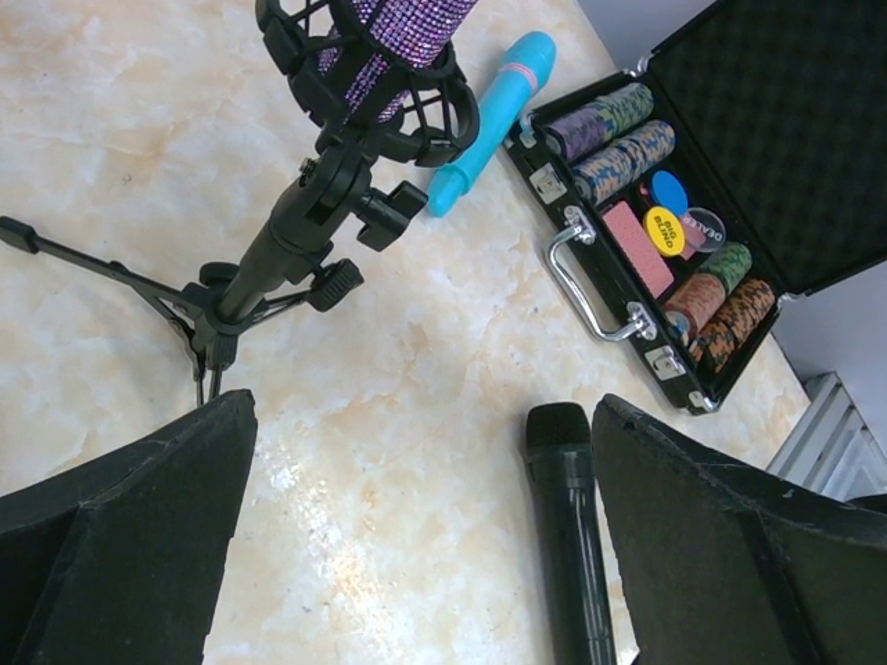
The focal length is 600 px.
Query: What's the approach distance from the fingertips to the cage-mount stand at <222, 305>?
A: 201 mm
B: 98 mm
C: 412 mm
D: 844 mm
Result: B
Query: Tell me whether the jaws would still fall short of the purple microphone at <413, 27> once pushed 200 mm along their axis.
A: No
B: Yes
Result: A
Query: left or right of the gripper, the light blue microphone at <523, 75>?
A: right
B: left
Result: A
